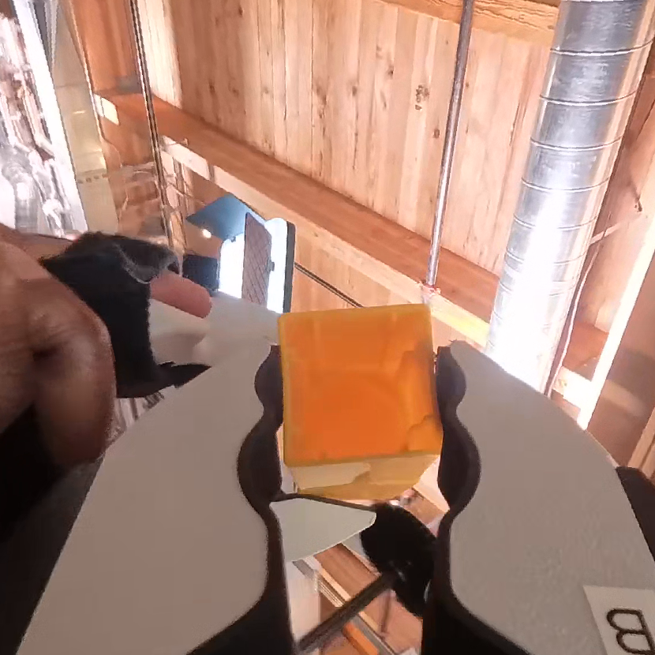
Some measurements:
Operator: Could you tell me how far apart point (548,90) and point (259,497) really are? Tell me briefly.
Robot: Best guess: 1.94 meters.
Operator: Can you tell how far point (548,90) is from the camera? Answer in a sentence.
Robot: That's 1.80 meters.
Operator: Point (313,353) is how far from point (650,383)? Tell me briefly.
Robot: Estimated: 2.13 meters.
